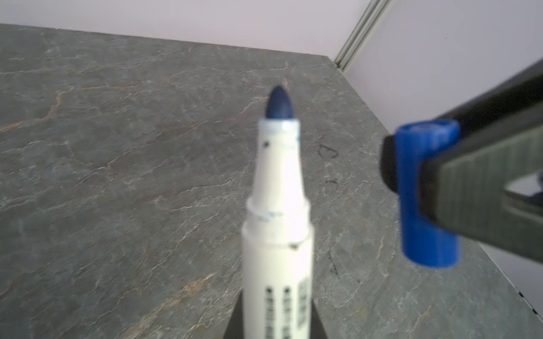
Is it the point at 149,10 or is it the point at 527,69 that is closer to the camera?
the point at 527,69

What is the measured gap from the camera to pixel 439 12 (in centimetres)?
54.5

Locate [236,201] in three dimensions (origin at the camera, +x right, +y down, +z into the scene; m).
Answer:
(-0.046, 0.039, 0.330)

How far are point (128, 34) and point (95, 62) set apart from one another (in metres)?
0.094

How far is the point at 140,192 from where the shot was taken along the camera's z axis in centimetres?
28.6

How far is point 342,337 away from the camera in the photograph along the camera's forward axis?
0.947 ft

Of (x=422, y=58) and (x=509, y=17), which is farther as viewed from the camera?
(x=422, y=58)

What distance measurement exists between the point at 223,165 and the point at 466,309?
0.419 metres

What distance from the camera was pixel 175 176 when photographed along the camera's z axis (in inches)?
12.36

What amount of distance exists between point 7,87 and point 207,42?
1.048ft

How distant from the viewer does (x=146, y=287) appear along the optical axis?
0.240m

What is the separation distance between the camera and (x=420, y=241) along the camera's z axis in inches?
2.56

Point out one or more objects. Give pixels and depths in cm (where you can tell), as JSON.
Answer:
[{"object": "blue-tipped pen", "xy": [278, 251]}, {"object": "stubby blue cap", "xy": [425, 247], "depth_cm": 6.5}]

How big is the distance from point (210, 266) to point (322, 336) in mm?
231

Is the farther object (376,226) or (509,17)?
(509,17)

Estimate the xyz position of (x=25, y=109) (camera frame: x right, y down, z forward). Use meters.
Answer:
(-0.286, -0.066, 0.284)

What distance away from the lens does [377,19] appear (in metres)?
0.644

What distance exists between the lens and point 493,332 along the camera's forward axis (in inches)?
15.10
